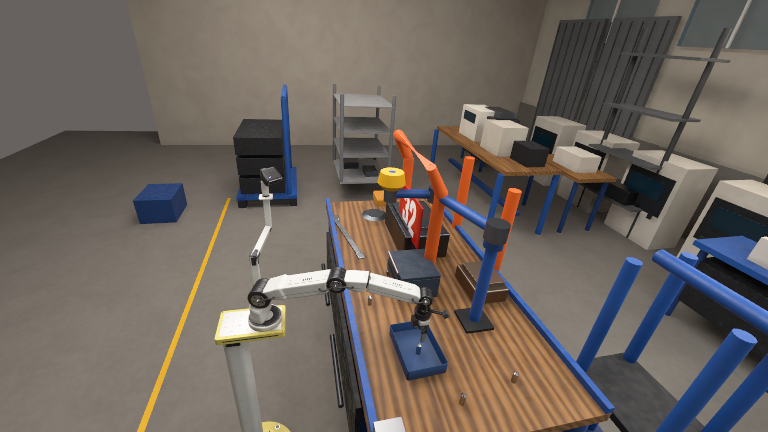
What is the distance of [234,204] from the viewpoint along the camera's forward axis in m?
4.50

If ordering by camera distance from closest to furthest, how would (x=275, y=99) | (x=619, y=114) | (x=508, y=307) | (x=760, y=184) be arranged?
(x=508, y=307) → (x=760, y=184) → (x=619, y=114) → (x=275, y=99)

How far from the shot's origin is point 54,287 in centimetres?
291.9

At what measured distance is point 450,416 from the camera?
1280 millimetres

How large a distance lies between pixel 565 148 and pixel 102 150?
7.46 m

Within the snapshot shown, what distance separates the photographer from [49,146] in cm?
594.3

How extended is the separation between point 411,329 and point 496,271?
62.0 cm

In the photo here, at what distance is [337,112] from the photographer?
22.581 ft

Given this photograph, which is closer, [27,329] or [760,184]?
[27,329]

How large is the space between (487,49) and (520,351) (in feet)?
22.68

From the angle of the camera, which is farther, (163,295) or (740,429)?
(163,295)

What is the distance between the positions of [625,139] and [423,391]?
5051 mm

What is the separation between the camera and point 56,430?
6.313 ft

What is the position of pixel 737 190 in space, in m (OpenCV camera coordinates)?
(3.416, -0.246, 3.282)

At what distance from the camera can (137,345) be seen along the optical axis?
8.071 ft

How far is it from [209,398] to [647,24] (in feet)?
22.12

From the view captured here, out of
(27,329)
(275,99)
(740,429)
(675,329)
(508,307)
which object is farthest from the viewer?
(275,99)

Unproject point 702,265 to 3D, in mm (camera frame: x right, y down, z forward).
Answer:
(2664, 414, 2841)

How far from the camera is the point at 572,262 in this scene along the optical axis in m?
3.82

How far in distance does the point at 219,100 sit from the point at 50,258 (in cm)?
396.8

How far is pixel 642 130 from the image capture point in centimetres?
504.8

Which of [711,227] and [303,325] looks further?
[711,227]

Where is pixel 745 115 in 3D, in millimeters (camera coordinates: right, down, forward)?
(4129, -1148, 3879)
